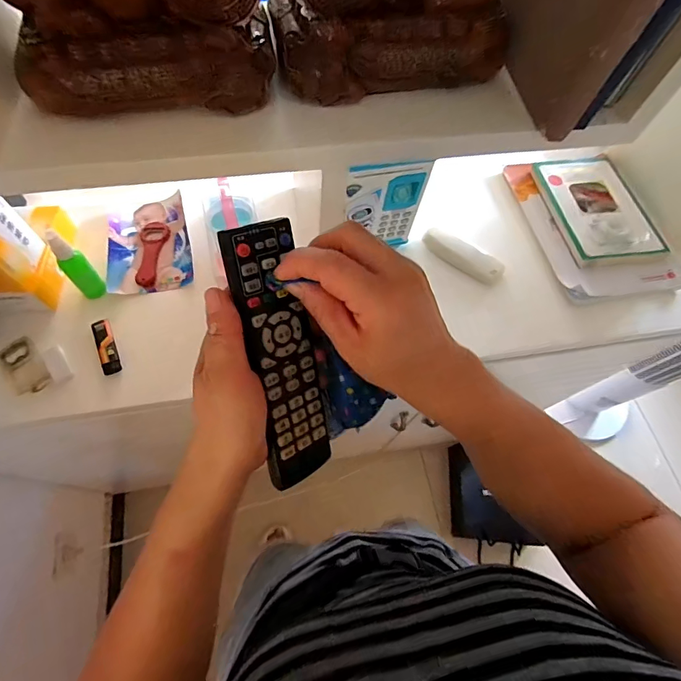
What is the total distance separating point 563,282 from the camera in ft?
2.17

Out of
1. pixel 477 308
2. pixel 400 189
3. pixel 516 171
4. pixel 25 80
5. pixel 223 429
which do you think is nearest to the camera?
pixel 223 429

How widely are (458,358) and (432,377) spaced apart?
0.072 feet

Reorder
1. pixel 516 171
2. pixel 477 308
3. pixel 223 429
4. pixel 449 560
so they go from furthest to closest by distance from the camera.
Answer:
pixel 516 171 → pixel 477 308 → pixel 449 560 → pixel 223 429

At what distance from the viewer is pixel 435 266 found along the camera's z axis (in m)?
0.67

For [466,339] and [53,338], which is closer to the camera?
[53,338]

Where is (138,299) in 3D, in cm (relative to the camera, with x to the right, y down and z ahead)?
(-29.6, -6.2, 59.2)

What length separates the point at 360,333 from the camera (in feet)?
0.79

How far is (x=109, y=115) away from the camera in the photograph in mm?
351

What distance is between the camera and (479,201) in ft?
2.38

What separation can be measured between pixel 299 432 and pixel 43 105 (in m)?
0.34

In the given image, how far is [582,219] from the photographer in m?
0.69

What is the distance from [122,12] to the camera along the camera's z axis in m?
0.29

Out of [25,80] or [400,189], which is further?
[400,189]

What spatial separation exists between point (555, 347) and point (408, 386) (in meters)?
0.42

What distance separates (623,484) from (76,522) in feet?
3.57

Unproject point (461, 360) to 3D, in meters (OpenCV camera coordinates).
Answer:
(0.077, 0.011, 0.274)

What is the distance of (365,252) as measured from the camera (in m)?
0.23

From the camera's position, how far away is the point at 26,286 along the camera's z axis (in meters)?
0.52

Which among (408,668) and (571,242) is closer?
(408,668)

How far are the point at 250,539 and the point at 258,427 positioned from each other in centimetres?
144.7

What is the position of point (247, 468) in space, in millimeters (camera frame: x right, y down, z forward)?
(-56, 74, 252)

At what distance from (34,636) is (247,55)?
1.04 m
